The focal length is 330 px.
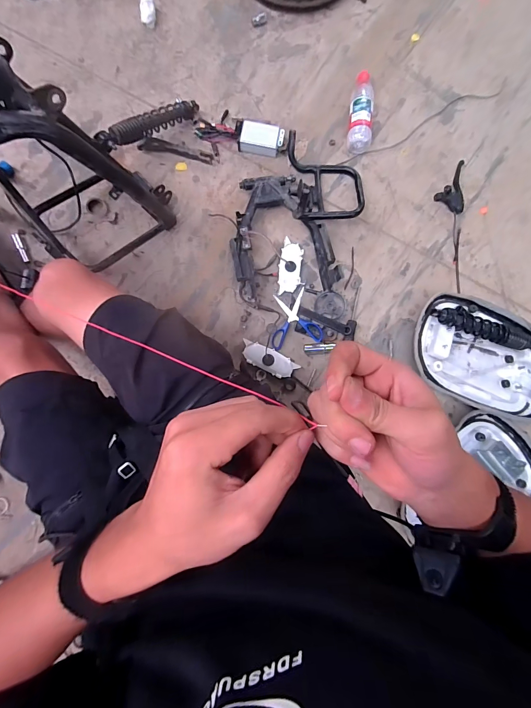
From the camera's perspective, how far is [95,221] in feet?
2.763

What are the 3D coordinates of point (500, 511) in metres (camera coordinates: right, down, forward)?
(0.177, 0.117, 0.243)

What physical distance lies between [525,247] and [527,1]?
72.3 centimetres

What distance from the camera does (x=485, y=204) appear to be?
0.832 meters

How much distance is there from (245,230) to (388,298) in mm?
400

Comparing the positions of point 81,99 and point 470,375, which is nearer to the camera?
point 470,375

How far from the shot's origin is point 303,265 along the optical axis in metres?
0.837

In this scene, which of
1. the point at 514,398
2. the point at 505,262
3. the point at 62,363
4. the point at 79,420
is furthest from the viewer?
the point at 505,262

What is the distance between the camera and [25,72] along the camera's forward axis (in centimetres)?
87.9

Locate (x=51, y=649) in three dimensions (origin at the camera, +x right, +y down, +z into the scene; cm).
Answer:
(-15.8, 21.7, 25.5)

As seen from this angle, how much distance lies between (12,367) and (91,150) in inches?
13.88

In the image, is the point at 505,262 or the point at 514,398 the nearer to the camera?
the point at 514,398

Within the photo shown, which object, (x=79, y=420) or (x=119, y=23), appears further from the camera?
(x=119, y=23)

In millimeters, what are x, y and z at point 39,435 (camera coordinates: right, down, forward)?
(-282, 100, 423)

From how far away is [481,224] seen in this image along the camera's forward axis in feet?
2.743

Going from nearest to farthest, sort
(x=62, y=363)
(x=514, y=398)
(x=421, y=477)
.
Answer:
(x=421, y=477) < (x=62, y=363) < (x=514, y=398)

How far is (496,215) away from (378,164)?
34.2 centimetres

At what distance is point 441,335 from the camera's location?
759 mm

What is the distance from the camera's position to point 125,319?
460 mm

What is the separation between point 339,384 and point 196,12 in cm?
123.6

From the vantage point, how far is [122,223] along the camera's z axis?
840 millimetres

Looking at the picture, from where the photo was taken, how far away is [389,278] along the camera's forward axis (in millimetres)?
834

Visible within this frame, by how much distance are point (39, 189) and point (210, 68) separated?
564 mm
